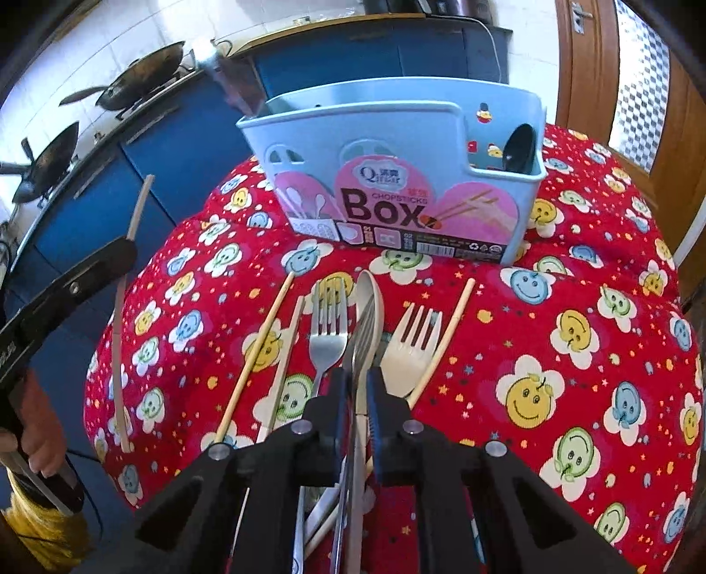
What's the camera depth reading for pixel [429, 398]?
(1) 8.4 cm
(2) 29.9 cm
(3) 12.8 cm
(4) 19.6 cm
3
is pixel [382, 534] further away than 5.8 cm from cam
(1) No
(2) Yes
2
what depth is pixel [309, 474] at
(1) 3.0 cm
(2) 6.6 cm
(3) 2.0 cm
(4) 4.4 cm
2
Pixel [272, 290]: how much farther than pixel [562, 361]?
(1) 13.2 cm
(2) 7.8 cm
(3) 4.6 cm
2
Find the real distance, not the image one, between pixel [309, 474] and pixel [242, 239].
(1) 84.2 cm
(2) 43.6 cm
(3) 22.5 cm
3
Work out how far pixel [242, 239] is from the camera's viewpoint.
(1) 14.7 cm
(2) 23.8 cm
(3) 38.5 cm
2
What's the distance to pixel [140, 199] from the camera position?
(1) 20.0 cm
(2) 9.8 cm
2
